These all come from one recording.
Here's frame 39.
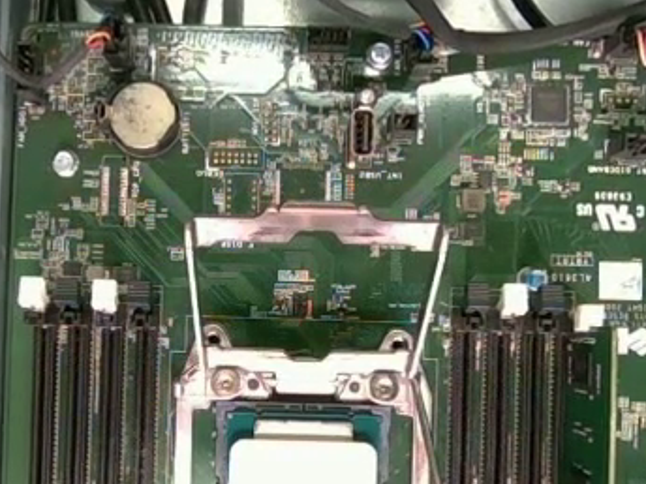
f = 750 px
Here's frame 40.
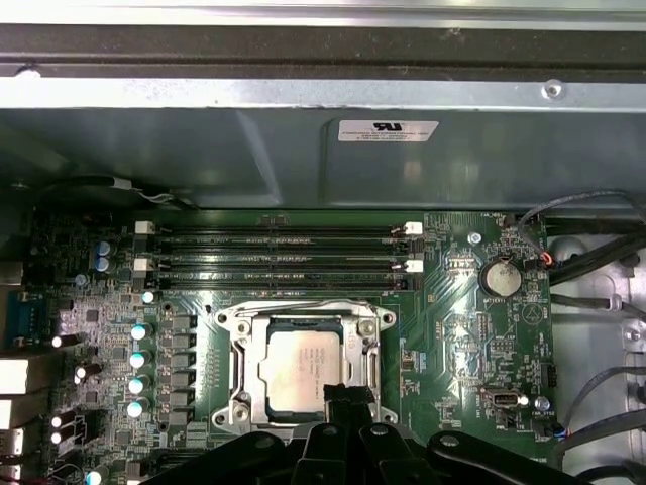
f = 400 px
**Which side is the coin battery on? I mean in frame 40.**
Right

